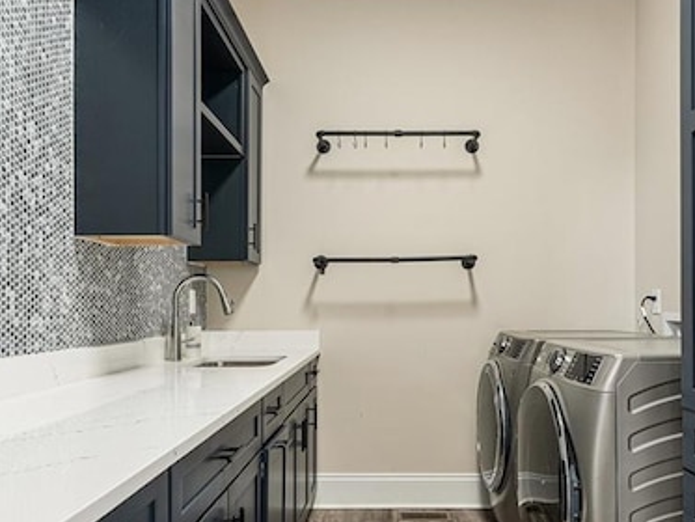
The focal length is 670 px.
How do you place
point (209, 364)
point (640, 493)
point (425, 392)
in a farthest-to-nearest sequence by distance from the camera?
1. point (425, 392)
2. point (209, 364)
3. point (640, 493)

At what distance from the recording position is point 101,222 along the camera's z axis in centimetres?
201

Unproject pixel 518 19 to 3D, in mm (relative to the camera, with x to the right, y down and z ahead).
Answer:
(902, -1259, 3491)

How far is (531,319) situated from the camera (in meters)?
3.39

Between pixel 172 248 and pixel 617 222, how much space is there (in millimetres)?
2217

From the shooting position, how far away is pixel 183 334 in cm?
283

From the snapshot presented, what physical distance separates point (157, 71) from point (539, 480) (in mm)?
1684

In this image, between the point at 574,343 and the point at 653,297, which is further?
the point at 653,297

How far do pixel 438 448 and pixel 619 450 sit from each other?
72.3 inches

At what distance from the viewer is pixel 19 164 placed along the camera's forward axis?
5.71 ft

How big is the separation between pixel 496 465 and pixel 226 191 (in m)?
1.74

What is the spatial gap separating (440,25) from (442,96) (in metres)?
0.37

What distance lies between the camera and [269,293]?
3491mm

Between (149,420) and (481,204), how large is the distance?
2.48 meters

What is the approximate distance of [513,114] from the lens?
11.4ft

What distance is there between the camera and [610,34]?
345cm

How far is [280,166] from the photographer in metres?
3.53

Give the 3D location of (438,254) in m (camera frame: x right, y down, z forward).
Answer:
(0.48, -0.03, 3.45)

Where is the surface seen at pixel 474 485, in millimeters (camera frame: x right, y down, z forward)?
(657, 1161, 3356)

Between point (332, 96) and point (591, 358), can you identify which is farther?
point (332, 96)

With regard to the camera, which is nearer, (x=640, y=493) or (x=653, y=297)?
(x=640, y=493)

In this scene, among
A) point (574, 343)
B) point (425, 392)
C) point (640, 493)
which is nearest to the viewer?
point (640, 493)

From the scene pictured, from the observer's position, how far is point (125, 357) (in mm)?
2334
